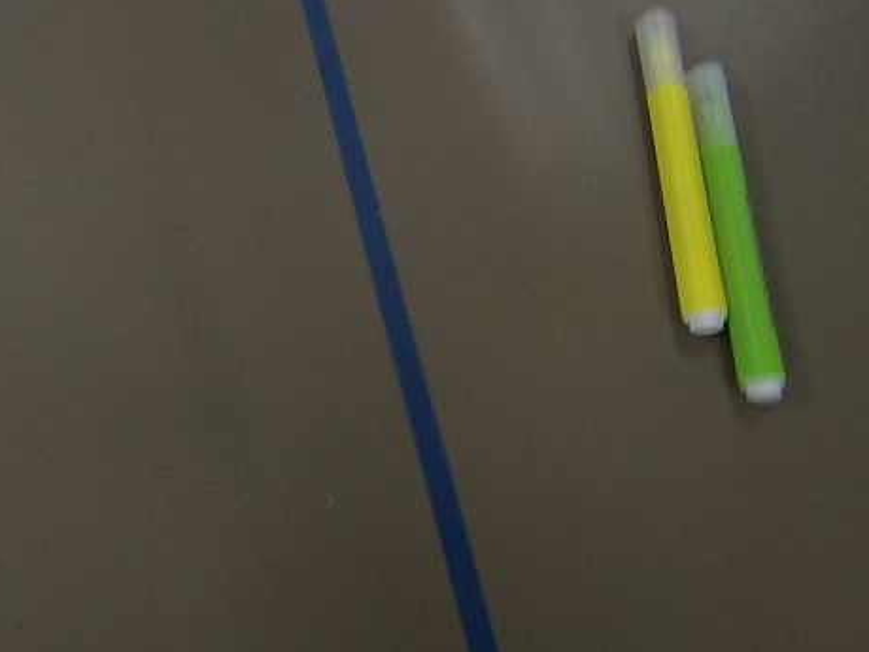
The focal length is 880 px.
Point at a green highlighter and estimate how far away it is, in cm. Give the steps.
Location: (752, 326)
Edges: (699, 64), (767, 404)
Apparent size = √((767 − 699)² + (404 − 64)²) = 347 px
Actual size ≈ 13.7 cm
Depth = focal length × actual size / apparent size = 880 × 13.7 / 347 = 34.7 cm
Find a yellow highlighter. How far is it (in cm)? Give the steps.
Location: (684, 206)
Edges: (653, 10), (707, 333)
Apparent size = √((707 − 653)² + (333 − 10)²) = 327 px
Actual size ≈ 13.6 cm
Depth = focal length × actual size / apparent size = 880 × 13.6 / 327 = 36.6 cm
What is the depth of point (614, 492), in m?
0.34
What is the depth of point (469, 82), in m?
0.38
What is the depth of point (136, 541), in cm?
36.3
